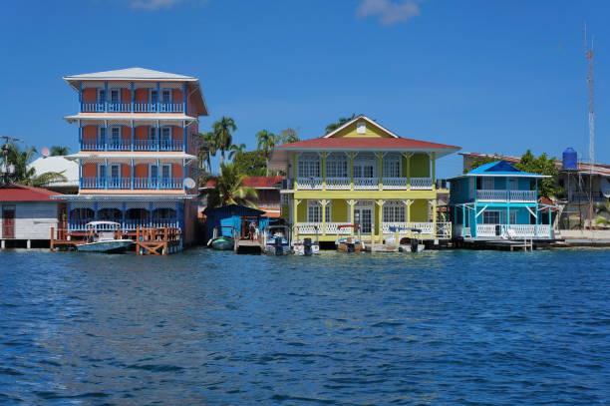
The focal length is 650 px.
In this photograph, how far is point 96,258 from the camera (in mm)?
37875

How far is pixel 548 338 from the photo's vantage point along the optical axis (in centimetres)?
1605

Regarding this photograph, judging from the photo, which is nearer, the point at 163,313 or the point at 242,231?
the point at 163,313

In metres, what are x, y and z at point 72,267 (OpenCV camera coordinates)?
(-11.63, 3.24, 32.53)

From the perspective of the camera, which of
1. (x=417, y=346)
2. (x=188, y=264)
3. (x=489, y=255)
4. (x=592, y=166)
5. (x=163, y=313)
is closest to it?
(x=417, y=346)

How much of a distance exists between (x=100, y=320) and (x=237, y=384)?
7.39m

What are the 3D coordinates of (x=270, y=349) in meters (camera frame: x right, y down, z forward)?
(-0.78, 3.32, 14.77)

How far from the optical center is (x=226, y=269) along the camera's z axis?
32250 millimetres

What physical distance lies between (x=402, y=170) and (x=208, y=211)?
49.6ft

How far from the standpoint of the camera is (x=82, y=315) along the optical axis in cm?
1892

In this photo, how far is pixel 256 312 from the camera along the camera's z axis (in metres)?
19.6

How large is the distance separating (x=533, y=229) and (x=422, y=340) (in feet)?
108

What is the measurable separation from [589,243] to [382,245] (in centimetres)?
1873

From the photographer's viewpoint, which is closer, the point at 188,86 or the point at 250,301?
the point at 250,301

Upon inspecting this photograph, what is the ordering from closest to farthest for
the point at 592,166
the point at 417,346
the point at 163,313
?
1. the point at 417,346
2. the point at 163,313
3. the point at 592,166

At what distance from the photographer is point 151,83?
1853 inches

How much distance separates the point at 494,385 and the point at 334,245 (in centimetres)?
3326

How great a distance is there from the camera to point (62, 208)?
48.6 m

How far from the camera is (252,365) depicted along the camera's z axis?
529 inches

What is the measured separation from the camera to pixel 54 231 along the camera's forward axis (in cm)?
4697

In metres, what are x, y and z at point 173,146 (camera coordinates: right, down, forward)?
(-9.59, -4.16, 47.62)

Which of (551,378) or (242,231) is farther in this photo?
(242,231)

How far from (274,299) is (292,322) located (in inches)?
170
